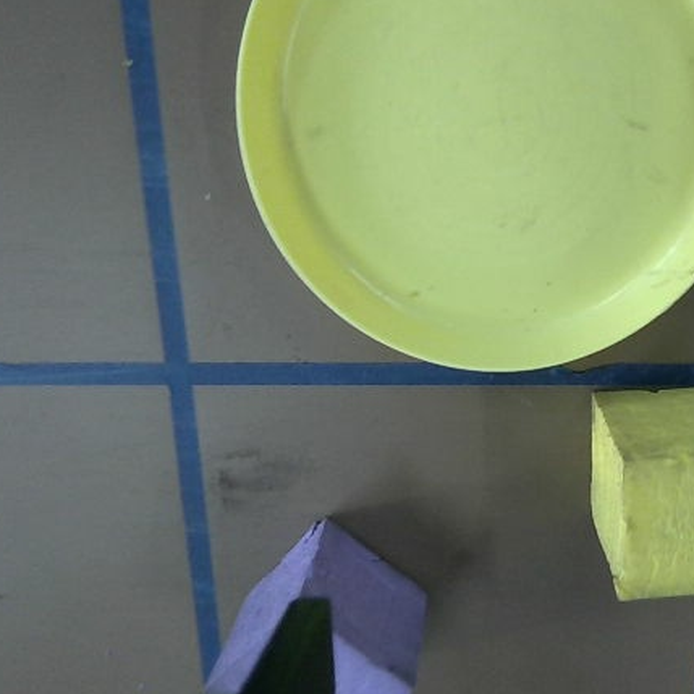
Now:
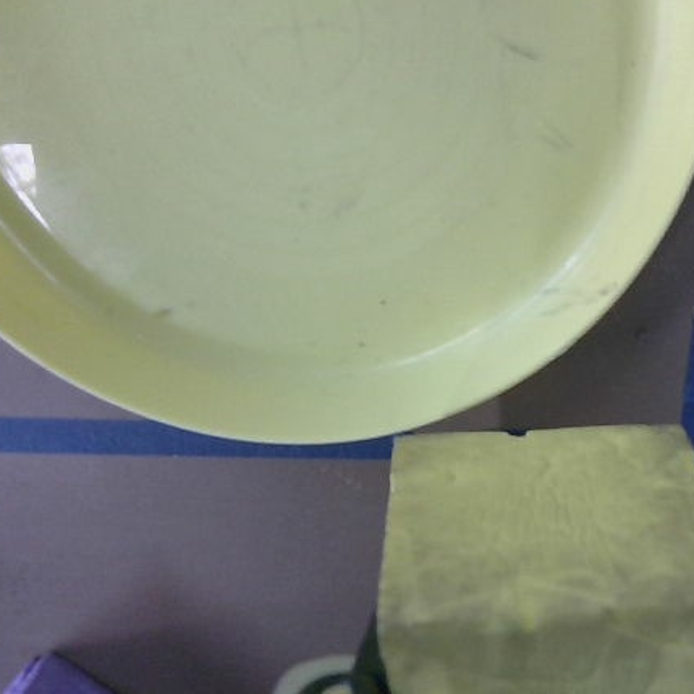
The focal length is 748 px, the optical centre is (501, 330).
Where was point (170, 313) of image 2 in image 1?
[419, 293]
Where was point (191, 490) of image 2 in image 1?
[424, 408]
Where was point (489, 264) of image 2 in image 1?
[616, 257]
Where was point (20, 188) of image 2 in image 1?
[337, 222]
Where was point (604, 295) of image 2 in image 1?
[691, 274]
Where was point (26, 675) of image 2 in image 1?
[314, 531]
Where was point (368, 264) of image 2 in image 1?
[541, 259]
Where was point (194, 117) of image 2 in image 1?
[439, 174]
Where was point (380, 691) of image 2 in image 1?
on the gripper
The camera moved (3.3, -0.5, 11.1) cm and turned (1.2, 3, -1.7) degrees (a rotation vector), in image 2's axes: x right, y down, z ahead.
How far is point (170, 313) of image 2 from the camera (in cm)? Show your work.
Match in image 1: (419, 293)
Lens distortion: small
Corrected for the turn = (419, 293) rotated by (-1.2, -3, 1.7) degrees = (380, 305)
Disparity in x = 380 - 170 = 210 px
Pixels from centre = 380 - 501 = -121 px
Depth = (focal length · move right - pixels from centre · move ahead) / disparity = (748 · 3.3 - (-121) · 11.1) / 210 = (2468.4 - (-1343.1)) / 210 = 3811.5 / 210 = 18.1 cm
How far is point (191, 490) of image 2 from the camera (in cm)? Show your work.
Match in image 1: (424, 408)
Lens distortion: small
Corrected for the turn = (424, 408) rotated by (-1.2, -3, 1.7) degrees = (381, 422)
Disparity in x = 381 - 191 = 190 px
Pixels from centre = 381 - 501 = -120 px
Depth = (focal length · move right - pixels from centre · move ahead) / disparity = (748 · 3.3 - (-120) · 11.1) / 190 = (2468.4 - (-1332)) / 190 = 3800.4 / 190 = 20.0 cm
